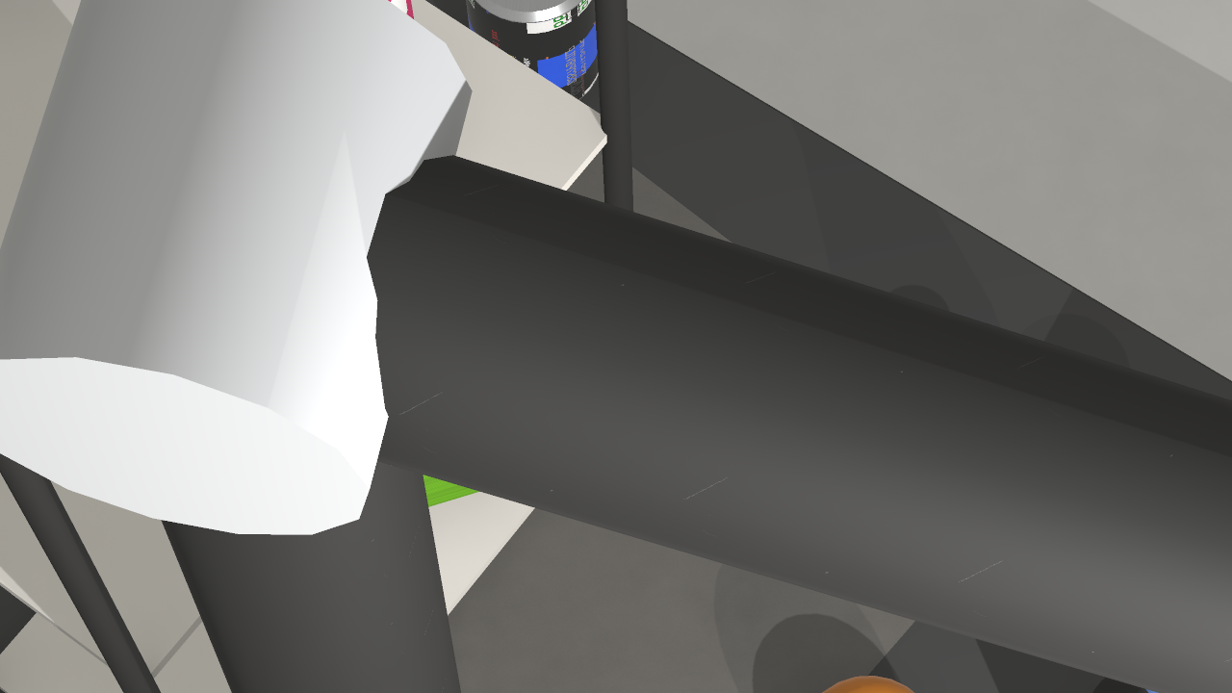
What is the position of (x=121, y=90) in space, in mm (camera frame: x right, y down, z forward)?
(-125, -65, 743)

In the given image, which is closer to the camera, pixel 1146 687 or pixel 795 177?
pixel 1146 687

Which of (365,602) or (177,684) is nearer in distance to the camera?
(365,602)

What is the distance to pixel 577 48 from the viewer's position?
1.634 meters

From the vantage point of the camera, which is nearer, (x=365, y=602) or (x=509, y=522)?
(x=365, y=602)

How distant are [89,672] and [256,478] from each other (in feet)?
2.692

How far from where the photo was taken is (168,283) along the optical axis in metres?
0.714

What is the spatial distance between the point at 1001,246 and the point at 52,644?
564mm

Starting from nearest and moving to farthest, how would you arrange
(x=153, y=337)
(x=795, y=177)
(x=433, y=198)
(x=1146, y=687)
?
(x=153, y=337) → (x=433, y=198) → (x=1146, y=687) → (x=795, y=177)

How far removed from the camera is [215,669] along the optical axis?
1.545 m

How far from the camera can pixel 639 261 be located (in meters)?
0.765

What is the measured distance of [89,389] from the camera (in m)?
0.725

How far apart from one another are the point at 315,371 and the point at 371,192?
0.169 feet

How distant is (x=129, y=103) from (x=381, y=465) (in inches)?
6.41

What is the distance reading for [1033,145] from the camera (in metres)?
2.425

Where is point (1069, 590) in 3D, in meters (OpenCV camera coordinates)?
(0.120, 0.065, 0.781)

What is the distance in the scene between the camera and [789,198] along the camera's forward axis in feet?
5.454

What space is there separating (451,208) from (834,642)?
2.739 ft

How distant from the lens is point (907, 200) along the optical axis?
5.448 ft

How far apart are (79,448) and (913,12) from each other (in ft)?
5.860

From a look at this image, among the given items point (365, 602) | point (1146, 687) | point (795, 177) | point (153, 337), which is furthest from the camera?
point (795, 177)

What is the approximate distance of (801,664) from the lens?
154.8 centimetres

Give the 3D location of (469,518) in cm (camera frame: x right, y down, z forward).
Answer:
(-7.9, 9.2, 157.8)
